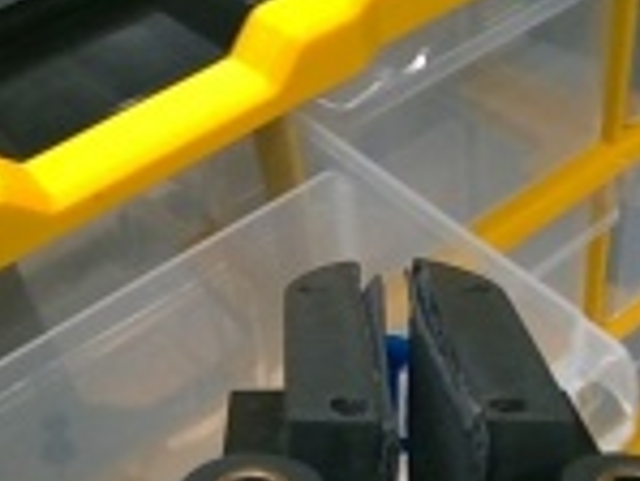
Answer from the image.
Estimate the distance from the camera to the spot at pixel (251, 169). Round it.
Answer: ~22 cm
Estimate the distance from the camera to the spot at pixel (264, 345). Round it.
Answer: ~21 cm
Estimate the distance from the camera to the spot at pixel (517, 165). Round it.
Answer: ~28 cm
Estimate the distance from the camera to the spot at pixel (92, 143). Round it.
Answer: ~19 cm
